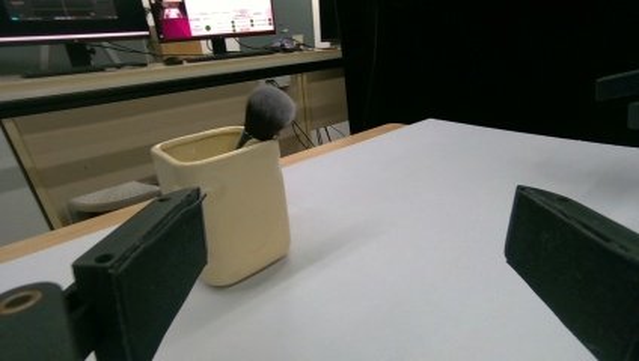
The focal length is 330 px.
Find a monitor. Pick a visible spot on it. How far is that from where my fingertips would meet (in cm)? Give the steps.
Where the fingertips would meet: pixel (347, 202), depth ≈ 11.4 cm
Monitor: pixel (189, 20), depth ≈ 161.6 cm
Ahead = object depth - fingertip depth = 161.6 - 11.4 = 150.2 cm
Right of the fingertips ≈ -66.1 cm
Down from the fingertips ≈ -80.6 cm
Straight-line distance = sqrt(ahead^2 + right^2 + down^2) = sqrt(150.2^2 + (-66.1)^2 + (-80.6)^2) = 182.8 cm
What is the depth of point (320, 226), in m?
0.342
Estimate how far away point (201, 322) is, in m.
0.233
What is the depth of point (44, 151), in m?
1.131
